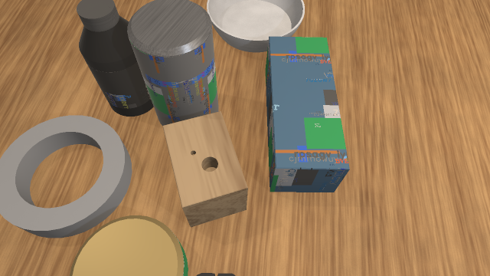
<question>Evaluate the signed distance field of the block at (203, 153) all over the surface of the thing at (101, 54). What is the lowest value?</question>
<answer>6.2 cm</answer>
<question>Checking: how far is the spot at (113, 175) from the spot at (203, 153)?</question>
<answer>8.8 cm</answer>
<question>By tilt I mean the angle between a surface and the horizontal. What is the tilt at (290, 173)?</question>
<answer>90°</answer>
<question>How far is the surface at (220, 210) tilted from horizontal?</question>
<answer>90°</answer>
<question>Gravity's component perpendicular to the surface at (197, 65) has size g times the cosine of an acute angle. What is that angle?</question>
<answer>90°</answer>
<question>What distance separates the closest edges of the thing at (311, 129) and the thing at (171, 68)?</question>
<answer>5.3 cm</answer>
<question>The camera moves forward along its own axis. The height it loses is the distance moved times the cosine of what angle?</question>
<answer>31°</answer>
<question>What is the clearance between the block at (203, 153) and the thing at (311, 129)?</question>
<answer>2.7 cm</answer>
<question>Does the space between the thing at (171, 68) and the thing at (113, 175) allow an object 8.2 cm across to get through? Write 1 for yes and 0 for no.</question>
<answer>0</answer>
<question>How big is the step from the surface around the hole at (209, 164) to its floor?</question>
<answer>2.0 cm</answer>
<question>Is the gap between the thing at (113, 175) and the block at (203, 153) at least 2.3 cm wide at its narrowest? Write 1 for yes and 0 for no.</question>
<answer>1</answer>
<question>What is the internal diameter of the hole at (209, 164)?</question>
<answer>1.4 cm</answer>
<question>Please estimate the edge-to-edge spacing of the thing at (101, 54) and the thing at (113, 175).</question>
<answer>2.4 cm</answer>
